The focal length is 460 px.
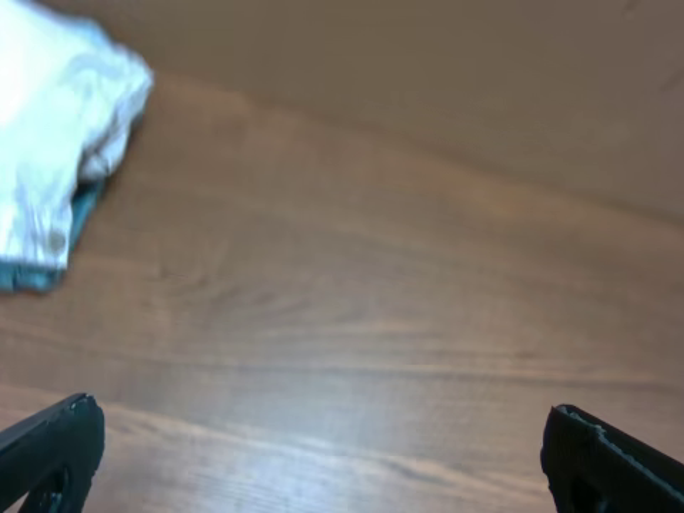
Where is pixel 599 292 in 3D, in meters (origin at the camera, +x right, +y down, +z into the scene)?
(0.298, 0.042, 0.545)

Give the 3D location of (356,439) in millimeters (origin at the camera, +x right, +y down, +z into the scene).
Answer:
(12, 148, 373)

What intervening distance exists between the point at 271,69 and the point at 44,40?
0.718 feet

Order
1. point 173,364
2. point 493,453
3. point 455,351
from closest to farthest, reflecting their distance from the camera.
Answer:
point 173,364 < point 493,453 < point 455,351

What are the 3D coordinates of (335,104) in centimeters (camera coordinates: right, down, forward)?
(-0.8, -17.8, 54.4)

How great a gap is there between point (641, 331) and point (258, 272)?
0.437 m

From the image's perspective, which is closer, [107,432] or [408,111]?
[107,432]

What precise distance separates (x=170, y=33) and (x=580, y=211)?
54.1cm

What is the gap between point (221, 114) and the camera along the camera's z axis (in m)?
0.515

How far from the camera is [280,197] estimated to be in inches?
18.82

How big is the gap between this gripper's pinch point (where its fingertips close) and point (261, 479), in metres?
0.280

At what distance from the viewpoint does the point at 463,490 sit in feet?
1.239

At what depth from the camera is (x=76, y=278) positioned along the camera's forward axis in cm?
37.1

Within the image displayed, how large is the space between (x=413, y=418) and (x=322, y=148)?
30.7 centimetres

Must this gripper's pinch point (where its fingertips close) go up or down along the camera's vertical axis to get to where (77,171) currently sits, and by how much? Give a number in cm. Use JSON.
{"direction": "up", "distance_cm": 9.7}

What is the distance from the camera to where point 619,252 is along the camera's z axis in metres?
0.593

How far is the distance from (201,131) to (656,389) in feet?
1.821

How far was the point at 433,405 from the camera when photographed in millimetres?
409

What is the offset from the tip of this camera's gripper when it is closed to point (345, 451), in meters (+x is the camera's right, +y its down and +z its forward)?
(0.007, 0.120, 0.270)

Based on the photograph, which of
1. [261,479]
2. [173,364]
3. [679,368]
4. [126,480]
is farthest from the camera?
[679,368]

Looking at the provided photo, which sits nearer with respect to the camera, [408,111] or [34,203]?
[34,203]

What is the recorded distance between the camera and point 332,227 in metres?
0.478

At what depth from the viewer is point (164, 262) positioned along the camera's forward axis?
0.402 metres

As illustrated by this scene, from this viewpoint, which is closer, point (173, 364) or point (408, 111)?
point (173, 364)

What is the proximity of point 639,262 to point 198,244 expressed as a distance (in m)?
0.536

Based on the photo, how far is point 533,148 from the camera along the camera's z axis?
0.571m

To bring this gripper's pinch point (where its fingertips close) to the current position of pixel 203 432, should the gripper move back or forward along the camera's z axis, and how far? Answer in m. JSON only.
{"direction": "forward", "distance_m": 0.246}
